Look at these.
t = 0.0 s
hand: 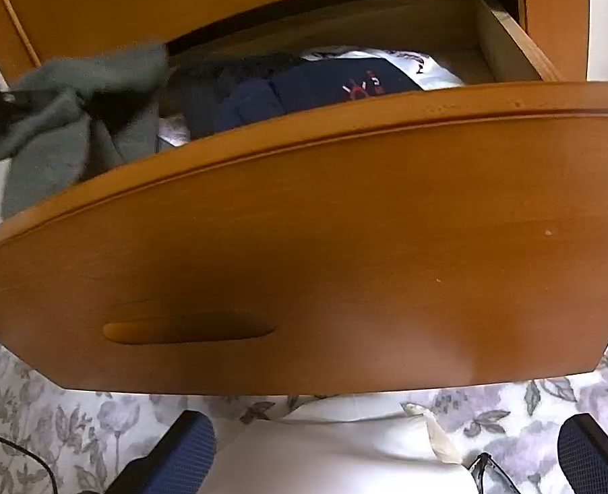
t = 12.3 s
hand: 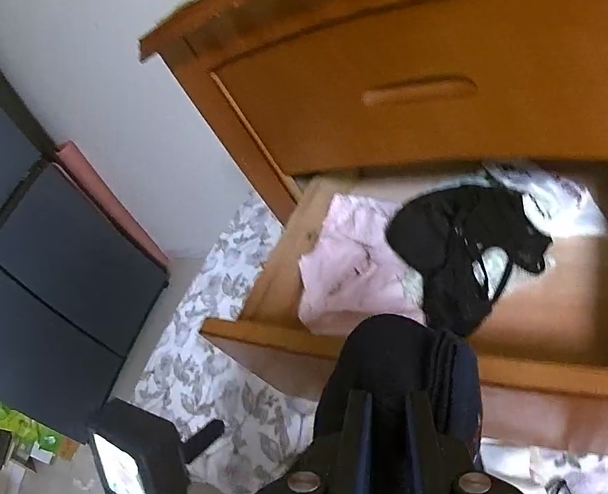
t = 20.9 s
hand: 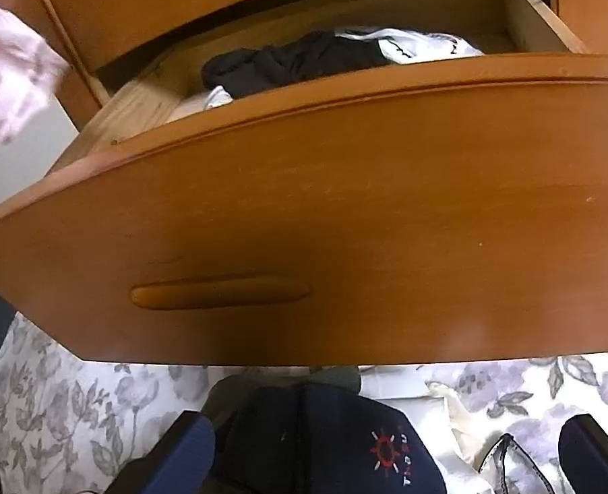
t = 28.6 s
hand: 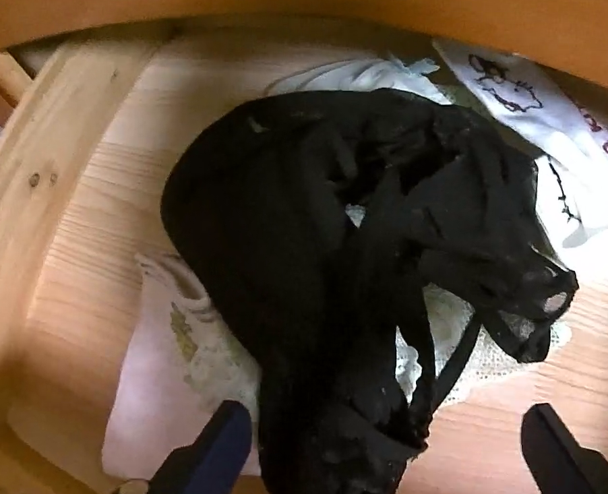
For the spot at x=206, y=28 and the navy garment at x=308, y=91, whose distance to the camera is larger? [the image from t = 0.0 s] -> The spot at x=206, y=28.
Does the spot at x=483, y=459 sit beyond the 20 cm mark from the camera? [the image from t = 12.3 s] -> Yes.
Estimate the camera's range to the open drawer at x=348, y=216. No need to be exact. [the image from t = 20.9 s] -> 13 cm.
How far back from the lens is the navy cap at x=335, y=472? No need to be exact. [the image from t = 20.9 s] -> 19 cm.
